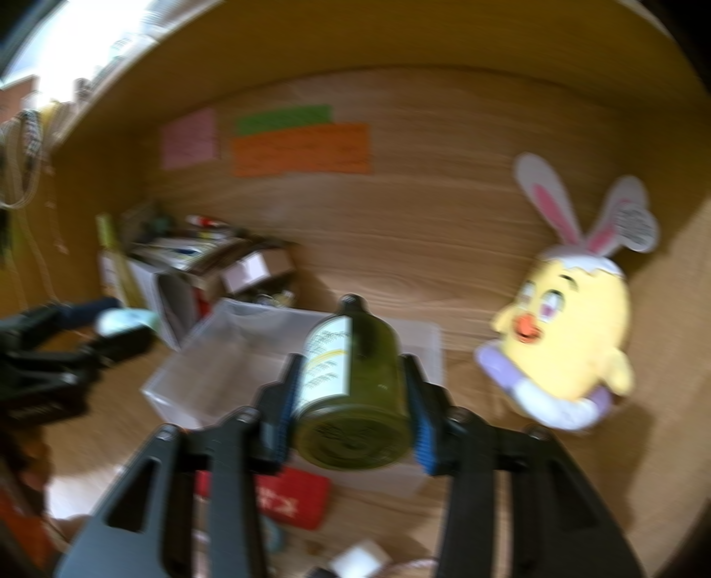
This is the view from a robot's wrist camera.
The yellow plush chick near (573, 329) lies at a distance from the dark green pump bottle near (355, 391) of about 20.8 cm.
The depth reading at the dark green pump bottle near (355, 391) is 7.9 cm.
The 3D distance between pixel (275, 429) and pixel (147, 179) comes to 58.8 cm.
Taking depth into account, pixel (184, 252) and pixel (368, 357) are 32.5 cm apart.
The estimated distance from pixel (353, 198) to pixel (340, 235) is 5.4 cm.
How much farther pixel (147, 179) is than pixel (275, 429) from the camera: 34.0 cm.
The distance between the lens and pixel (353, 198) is 32.8 cm.
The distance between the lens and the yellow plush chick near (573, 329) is 17.3 cm.
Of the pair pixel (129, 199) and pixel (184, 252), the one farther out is pixel (129, 199).
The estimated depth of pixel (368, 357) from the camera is 9.3 cm.
